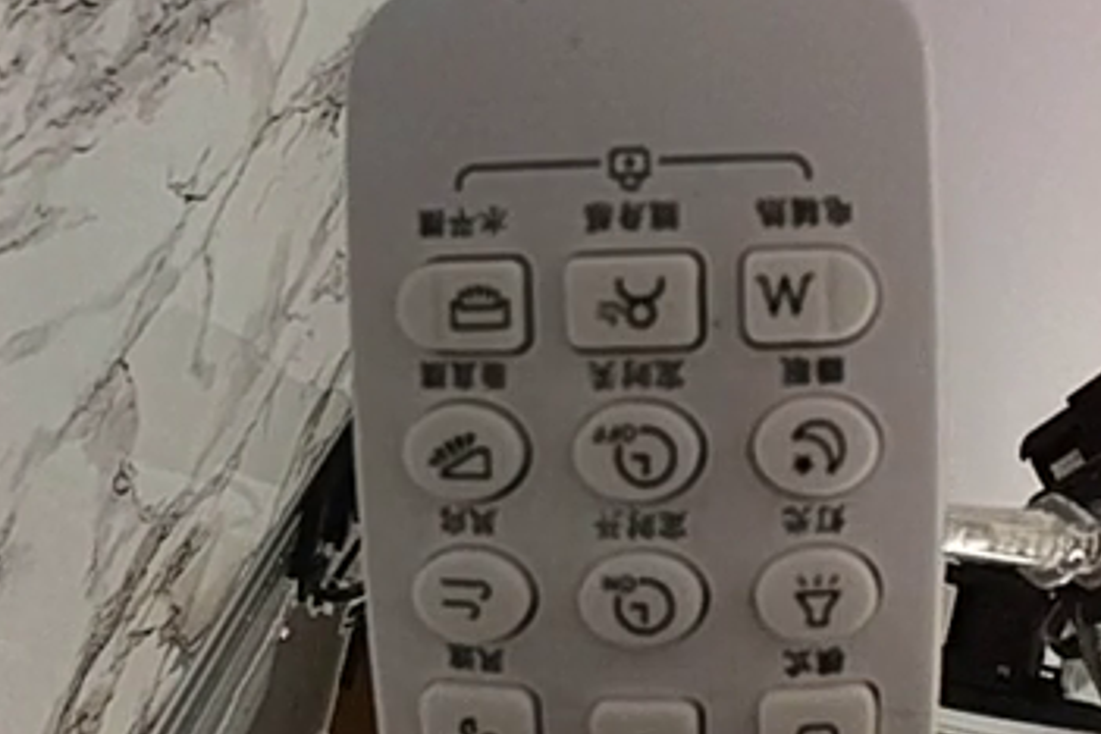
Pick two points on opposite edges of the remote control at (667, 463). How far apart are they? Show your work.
Physical size: about 4.4 cm
Endpoints: (357, 476), (937, 453)
Size in pixels = sqrt((937 - 357)^2 + (476 - 453)^2) = 580 px
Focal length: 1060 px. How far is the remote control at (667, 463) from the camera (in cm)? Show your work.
Depth = focal length * physical size / size in pixels = 1060 * 4.4 / 580 = 8.0 cm
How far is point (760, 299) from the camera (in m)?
0.08
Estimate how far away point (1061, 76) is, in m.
0.70
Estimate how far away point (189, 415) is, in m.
0.26
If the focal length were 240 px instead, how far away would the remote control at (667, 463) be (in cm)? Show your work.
Depth = focal length * physical size / size in pixels = 240 * 4.4 / 580 = 1.8 cm
